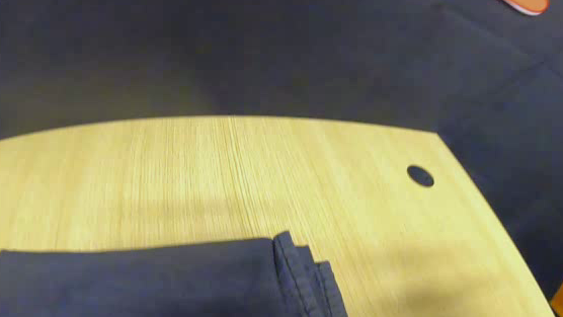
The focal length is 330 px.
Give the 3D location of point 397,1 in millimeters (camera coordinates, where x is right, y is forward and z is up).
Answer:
(114, 323, 219)

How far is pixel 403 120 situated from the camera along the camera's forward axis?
0.491 m

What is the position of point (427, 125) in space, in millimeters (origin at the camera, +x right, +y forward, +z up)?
(232, 494, 72)

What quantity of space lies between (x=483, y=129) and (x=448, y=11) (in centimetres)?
26.7

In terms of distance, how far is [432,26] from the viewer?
0.343m

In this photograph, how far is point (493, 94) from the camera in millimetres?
411

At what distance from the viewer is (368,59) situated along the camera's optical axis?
403mm

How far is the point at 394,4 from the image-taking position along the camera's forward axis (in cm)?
32.7

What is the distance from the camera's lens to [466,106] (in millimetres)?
444

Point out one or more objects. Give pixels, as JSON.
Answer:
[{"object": "wooden table", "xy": [417, 281]}]

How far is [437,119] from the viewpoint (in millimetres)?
478

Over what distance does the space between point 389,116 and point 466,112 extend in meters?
0.125

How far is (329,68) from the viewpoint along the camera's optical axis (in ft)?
1.374

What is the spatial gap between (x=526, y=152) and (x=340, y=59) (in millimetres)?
422

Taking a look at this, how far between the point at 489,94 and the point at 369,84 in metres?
0.185
